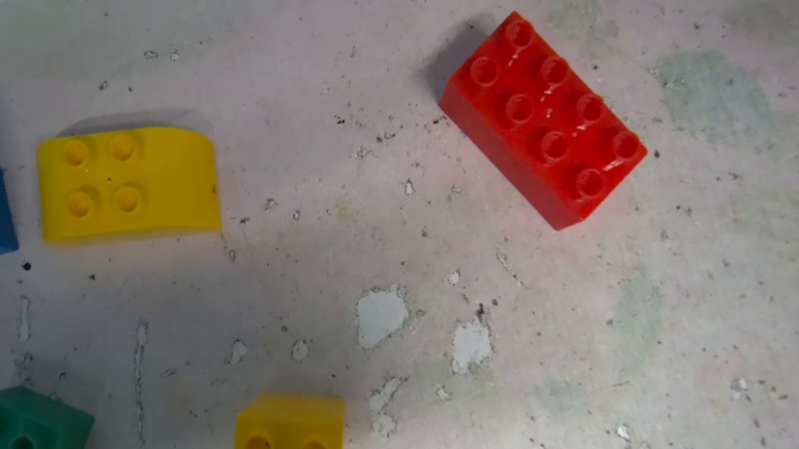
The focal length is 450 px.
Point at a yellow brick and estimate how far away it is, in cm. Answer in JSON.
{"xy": [131, 184], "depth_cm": 15.4}
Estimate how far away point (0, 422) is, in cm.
15.0
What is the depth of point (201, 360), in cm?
16.9
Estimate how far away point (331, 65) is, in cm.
17.1
